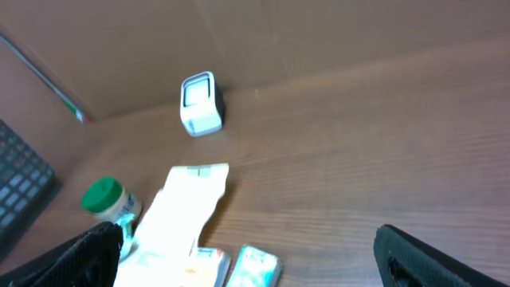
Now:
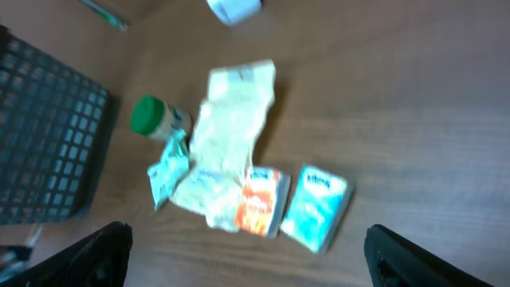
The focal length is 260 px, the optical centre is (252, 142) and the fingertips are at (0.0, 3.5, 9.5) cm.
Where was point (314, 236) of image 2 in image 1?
out of view
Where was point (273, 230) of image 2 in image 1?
out of view
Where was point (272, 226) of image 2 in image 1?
out of view
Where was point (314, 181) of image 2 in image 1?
[251, 258]
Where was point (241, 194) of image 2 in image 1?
[184, 271]
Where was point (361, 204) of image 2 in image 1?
[288, 280]
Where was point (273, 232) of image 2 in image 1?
out of view
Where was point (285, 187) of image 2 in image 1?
[225, 266]
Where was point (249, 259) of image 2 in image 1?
out of view
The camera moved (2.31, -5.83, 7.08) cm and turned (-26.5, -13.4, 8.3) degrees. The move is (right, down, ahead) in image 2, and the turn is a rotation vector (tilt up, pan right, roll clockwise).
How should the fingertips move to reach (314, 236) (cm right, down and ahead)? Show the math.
Match in image 1: out of view, so can't triangulate
Depth by eye ≈ 24.7 cm
Right of the camera = (x - centre x) × depth / focal length = (314 - 252) × 24.7 / 260 = 5.9 cm
Down from the camera = (y - centre y) × depth / focal length = (236 - 142) × 24.7 / 260 = 8.9 cm
Offset = (right, down, depth) - fingertips = (5.9, 8.9, 24.7) - (0.0, 3.5, 9.5) = (5.9, 5.4, 15.2) cm
Would the fingertips close on that exact spot? no
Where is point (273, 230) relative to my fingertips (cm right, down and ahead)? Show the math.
Match in image 1: out of view, so can't triangulate
Depth by eye ≈ 29.4 cm
Right of the camera = (x - centre x) × depth / focal length = (273 - 252) × 29.4 / 260 = 2.4 cm
Down from the camera = (y - centre y) × depth / focal length = (230 - 142) × 29.4 / 260 = 10.0 cm
Offset = (right, down, depth) - fingertips = (2.4, 10.0, 29.4) - (0.0, 3.5, 9.5) = (2.4, 6.5, 19.9) cm
Would the fingertips close on that exact spot? no
